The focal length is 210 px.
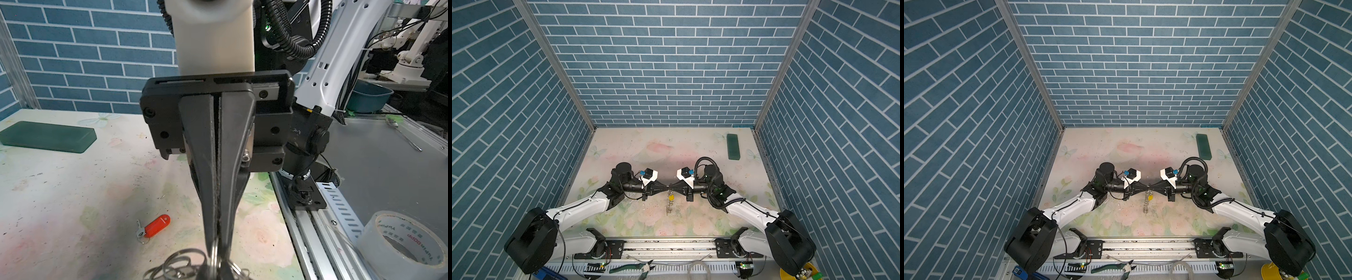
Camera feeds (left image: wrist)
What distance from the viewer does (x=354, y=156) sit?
0.557m

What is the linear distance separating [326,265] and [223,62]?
32.2 centimetres

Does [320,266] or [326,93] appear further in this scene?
[326,93]

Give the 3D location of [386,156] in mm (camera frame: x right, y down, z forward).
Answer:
(427, 44, 572)

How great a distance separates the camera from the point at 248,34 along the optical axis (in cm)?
12.2

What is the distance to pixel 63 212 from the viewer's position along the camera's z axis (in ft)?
1.088

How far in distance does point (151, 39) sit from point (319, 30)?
507 millimetres

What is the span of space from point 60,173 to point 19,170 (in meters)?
0.083

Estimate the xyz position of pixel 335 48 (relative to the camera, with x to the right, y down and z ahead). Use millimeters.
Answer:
(168, -128, 333)

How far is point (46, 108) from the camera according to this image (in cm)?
67.3

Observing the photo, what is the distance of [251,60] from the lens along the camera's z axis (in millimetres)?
132

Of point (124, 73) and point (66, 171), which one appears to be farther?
point (124, 73)

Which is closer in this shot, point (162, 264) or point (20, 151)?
point (162, 264)

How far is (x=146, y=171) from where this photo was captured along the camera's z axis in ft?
1.425

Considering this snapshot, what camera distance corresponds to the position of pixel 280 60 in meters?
0.199

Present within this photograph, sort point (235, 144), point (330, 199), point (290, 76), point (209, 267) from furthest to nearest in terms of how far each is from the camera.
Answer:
point (330, 199)
point (290, 76)
point (235, 144)
point (209, 267)

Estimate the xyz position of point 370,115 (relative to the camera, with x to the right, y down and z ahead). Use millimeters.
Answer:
(516, -76, 773)

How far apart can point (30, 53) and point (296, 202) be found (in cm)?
80.4

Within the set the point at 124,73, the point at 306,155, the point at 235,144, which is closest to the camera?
the point at 235,144

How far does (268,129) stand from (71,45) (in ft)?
2.267

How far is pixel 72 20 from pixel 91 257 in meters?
0.578

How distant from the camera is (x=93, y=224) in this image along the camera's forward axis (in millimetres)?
320

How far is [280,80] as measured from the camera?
5.31 inches
